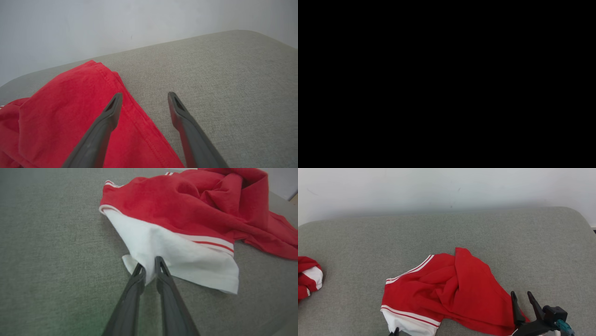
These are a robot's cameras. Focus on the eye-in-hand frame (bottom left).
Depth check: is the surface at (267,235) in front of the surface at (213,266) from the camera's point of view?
No
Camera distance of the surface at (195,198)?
0.13 meters
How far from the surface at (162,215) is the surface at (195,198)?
0.04 meters
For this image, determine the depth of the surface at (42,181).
0.17 meters
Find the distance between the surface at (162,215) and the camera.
0.14 meters
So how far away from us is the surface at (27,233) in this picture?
0.11 meters
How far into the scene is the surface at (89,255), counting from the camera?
0.11 meters
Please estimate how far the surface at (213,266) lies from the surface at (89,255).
0.12 meters
